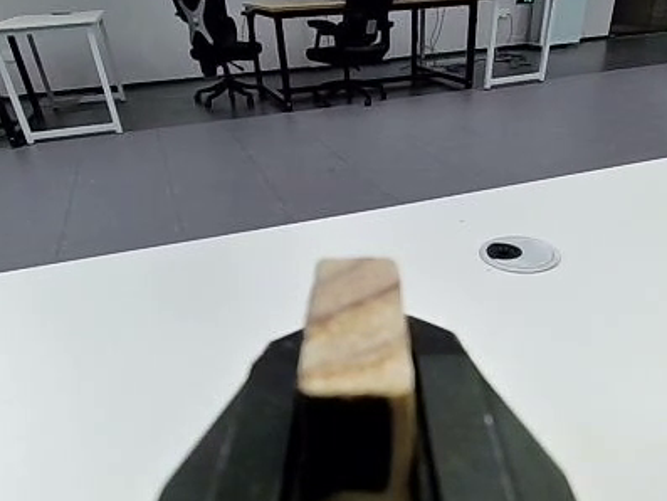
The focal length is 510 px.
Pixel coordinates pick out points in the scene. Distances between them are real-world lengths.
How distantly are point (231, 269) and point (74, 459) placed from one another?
19.0 centimetres

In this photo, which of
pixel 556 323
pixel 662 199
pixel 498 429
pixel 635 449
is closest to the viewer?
pixel 498 429

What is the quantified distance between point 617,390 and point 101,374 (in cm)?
29.0

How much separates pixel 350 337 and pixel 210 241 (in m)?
0.393

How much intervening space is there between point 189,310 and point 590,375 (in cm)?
25.7

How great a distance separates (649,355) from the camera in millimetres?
285

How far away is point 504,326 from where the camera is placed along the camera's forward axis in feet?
1.046

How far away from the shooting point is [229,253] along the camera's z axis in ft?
1.396

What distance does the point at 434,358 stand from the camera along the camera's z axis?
0.072 meters

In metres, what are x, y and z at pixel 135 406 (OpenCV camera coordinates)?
(-0.109, 0.085, 0.271)

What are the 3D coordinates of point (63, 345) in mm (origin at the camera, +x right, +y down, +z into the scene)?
(-174, 61, 323)

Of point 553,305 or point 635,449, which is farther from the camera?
point 553,305

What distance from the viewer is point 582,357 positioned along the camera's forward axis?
28.7cm

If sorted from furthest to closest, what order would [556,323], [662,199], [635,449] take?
[662,199] → [556,323] → [635,449]

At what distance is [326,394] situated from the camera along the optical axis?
0.201 ft

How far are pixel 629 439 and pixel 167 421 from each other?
0.229 meters

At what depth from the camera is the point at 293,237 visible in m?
0.446

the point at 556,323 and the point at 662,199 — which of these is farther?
the point at 662,199

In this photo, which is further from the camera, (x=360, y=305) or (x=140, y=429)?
(x=140, y=429)

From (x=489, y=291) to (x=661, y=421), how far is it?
0.138m

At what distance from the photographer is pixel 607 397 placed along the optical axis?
25.7 centimetres

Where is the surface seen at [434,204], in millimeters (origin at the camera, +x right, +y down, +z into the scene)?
(96, -43, 491)

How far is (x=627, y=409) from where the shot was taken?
248 mm
